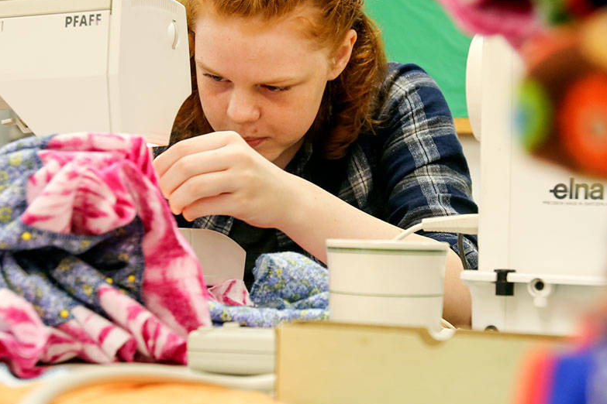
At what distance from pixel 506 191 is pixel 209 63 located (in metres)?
0.62

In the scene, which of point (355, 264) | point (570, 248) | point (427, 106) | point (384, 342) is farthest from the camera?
point (427, 106)

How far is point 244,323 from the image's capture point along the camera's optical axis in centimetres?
58

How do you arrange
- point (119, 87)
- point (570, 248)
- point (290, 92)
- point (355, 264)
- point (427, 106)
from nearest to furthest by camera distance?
point (355, 264), point (570, 248), point (119, 87), point (290, 92), point (427, 106)

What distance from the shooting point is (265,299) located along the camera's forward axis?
662 millimetres

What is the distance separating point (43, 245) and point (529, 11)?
373mm

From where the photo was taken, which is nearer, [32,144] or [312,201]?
[32,144]

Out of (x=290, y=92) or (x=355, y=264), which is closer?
(x=355, y=264)

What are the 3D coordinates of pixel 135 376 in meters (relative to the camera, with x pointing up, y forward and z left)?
(-0.08, 0.38, 0.08)

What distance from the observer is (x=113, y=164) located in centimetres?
54

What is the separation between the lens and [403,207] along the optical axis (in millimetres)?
1200

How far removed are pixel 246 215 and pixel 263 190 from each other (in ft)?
0.17

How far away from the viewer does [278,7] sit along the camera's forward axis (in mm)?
1090

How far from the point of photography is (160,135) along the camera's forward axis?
90 centimetres

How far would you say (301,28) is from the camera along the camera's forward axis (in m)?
1.12

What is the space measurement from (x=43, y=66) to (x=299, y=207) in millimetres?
341

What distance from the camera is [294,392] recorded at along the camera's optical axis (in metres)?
0.40

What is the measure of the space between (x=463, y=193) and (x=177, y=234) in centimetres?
76

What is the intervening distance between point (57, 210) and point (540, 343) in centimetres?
31

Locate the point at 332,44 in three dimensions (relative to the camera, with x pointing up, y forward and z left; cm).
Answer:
(25, 120, -5)

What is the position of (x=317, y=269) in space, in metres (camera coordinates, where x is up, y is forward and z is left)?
(-0.06, 0.68, -0.01)

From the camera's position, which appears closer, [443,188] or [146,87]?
[146,87]

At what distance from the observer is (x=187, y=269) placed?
548 mm
